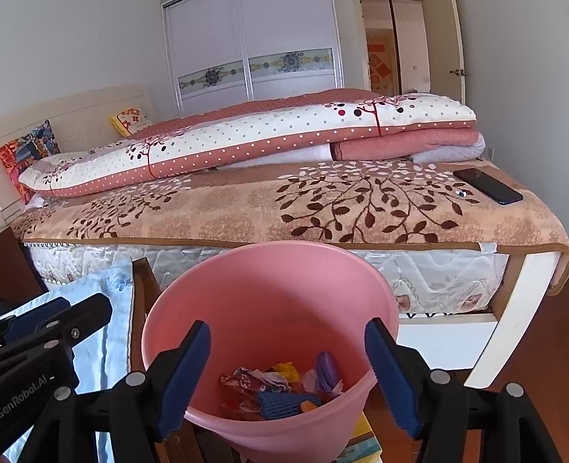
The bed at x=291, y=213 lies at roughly 446 millimetres from the camera.
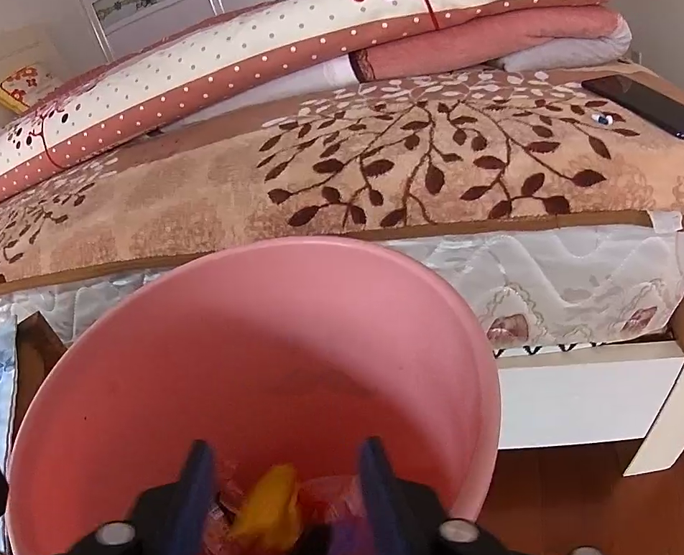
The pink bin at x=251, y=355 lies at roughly 280 millimetres from the camera.
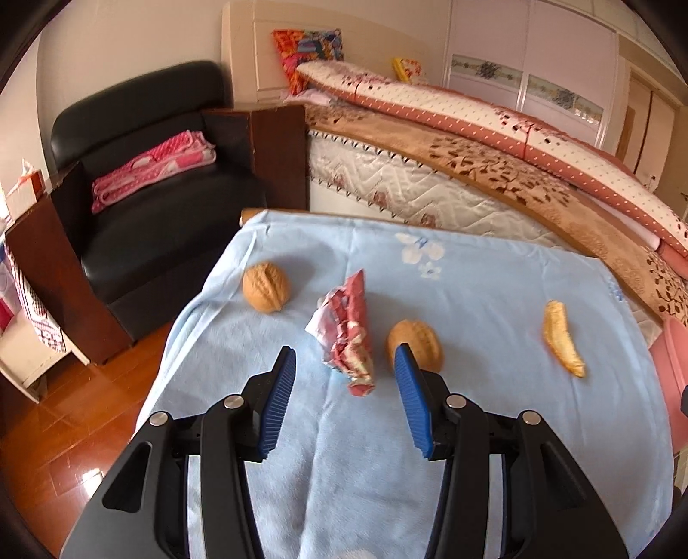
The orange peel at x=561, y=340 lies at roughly 164 millimetres from the camera.
